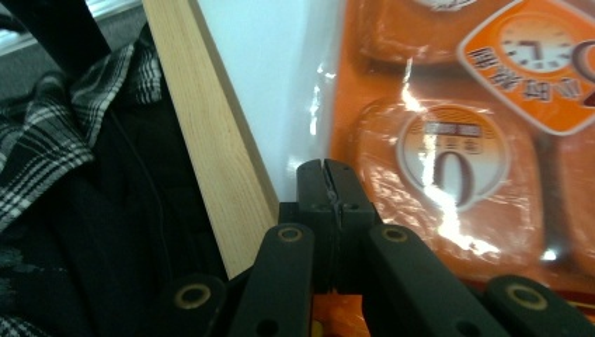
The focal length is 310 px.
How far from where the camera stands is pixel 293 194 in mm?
119

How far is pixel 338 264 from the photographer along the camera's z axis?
3.05 inches

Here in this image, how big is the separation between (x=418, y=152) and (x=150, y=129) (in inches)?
8.51

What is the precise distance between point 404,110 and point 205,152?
0.098 meters

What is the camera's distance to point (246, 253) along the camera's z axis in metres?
0.140

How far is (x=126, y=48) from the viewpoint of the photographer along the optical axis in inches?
10.46

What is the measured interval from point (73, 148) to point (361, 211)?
0.211 m

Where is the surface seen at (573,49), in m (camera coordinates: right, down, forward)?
(0.099, -0.043, 0.109)

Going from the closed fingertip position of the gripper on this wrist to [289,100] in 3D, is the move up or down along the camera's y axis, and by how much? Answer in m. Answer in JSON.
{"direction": "up", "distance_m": 0.039}

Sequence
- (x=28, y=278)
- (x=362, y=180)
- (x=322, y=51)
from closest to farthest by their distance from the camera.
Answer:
(x=362, y=180), (x=322, y=51), (x=28, y=278)

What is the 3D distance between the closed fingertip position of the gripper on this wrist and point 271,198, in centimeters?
3.4

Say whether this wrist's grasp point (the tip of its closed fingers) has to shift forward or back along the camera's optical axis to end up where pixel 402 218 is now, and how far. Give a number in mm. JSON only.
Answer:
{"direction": "back", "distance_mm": 25}

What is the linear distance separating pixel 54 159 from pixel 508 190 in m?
0.245

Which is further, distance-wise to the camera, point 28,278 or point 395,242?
point 28,278

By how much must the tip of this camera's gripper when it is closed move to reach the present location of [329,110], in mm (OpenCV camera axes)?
(5, -32, 21)

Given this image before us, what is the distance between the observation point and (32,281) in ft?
0.587

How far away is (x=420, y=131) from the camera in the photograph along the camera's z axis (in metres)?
0.106

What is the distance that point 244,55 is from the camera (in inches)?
6.05

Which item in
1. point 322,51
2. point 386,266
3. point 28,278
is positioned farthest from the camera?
point 28,278

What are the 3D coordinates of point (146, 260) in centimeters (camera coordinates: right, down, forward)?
(-9.5, 5.8, 19.1)

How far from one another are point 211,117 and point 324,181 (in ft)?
0.304

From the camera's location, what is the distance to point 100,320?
0.576 feet

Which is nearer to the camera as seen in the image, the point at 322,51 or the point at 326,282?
the point at 326,282

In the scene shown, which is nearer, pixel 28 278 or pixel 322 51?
pixel 322 51

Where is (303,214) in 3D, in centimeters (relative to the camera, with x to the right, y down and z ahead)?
(0.2, 1.2, 7.8)

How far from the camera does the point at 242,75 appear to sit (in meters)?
0.150

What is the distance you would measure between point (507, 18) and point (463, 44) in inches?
0.80
